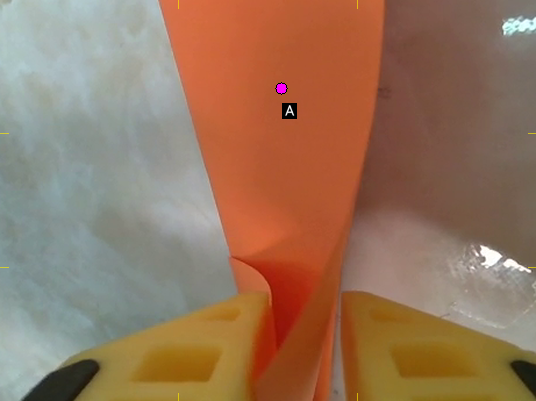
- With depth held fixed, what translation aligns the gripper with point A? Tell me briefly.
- To face point A head-on, the hand should translate 0.6 centimeters left and 3.1 centimeters up.
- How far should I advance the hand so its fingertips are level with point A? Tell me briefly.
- The approach depth from the fingertips to point A is about 4.7 centimeters.
